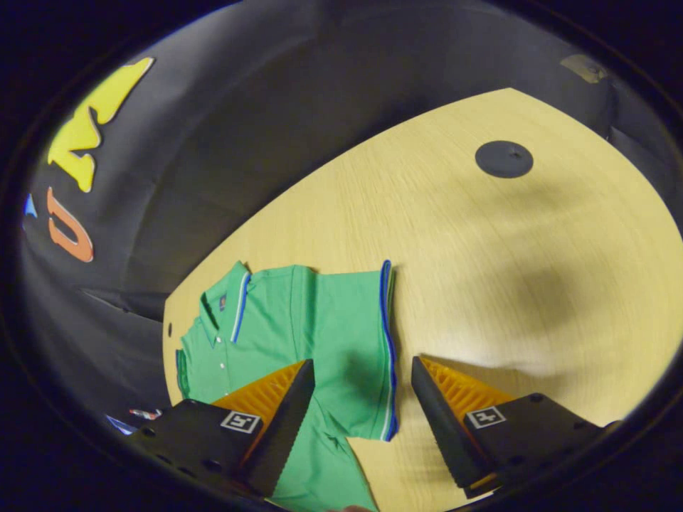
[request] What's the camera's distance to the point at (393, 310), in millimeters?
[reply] 163 millimeters
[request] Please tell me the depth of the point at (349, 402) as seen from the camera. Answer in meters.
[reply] 0.149 meters
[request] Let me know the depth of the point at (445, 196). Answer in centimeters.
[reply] 17.3 centimeters
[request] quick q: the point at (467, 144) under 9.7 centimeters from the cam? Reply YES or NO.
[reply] NO
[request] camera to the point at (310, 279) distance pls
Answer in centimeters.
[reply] 22.5 centimeters
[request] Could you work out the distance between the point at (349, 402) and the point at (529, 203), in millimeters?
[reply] 226 millimeters
